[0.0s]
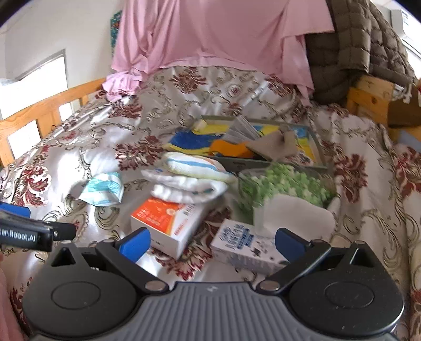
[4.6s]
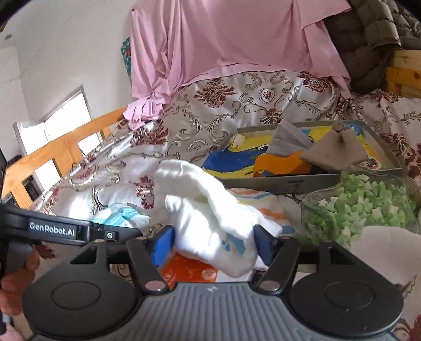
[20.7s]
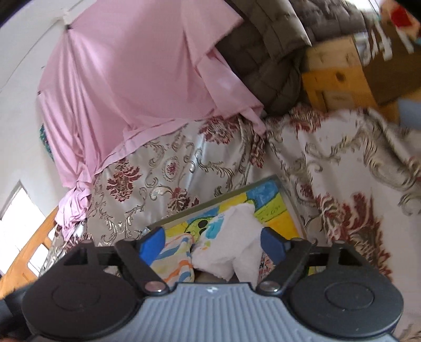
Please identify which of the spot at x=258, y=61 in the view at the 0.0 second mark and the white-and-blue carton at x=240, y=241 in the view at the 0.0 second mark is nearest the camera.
It's the white-and-blue carton at x=240, y=241 in the view at the 0.0 second mark.

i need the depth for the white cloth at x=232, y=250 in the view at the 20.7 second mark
Roughly 24.1 cm.

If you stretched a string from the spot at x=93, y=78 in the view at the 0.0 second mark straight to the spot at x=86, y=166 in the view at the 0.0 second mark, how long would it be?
About 119.6 cm, straight-line.

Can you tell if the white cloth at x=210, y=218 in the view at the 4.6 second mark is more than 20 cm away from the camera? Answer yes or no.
No

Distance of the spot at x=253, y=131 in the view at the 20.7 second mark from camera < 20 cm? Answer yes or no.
No

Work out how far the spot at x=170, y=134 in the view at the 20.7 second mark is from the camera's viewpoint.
Its depth is about 65.3 cm.

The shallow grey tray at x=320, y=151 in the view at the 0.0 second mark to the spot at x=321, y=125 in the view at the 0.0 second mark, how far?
It comes to 23.0 cm.

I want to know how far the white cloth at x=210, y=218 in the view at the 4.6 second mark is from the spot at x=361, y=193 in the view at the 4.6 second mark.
They're about 17.7 cm apart.

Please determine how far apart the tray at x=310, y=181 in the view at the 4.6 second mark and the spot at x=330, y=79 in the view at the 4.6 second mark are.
Just about 55.5 cm.

